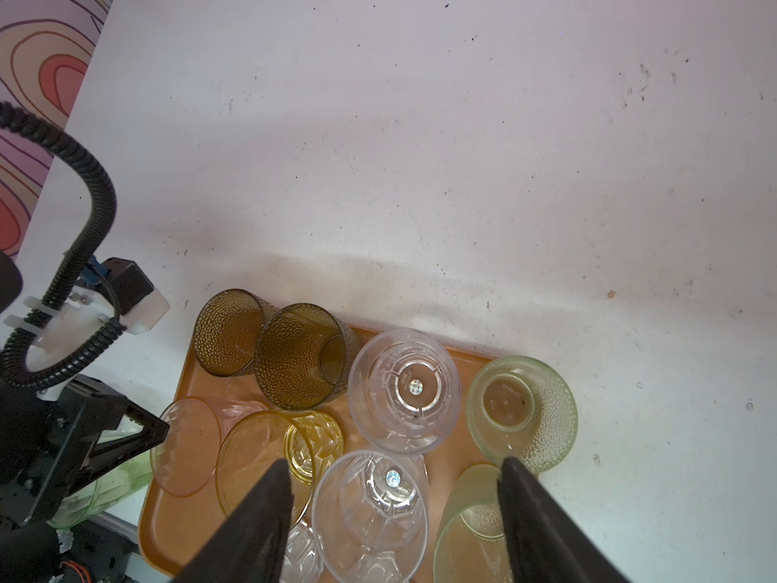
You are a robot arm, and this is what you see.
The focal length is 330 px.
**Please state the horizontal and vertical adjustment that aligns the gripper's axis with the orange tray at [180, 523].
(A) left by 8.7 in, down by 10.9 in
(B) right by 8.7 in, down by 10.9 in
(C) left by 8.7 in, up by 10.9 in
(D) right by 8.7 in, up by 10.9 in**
A

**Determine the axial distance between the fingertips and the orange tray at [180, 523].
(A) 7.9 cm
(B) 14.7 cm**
B

